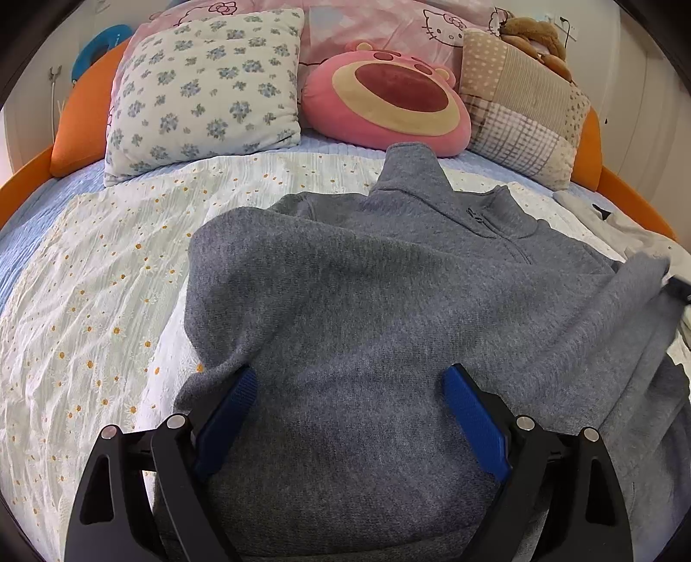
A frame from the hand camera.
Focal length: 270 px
Looking at this photo, what's the depth of pixel 382,278?
About 5.1 in.
In terms of distance from the camera, does pixel 560,349 exceed pixel 505,139? Yes or no?
no
how far away is pixel 348,399 from the camera in this shot
That's 4.1 in.
the camera and pixel 322,489 more than 1 in apart? Yes or no?
yes
Not the pixel distance, the real one: how far is pixel 322,489 from pixel 568,243?
My estimate is 12.6 in.
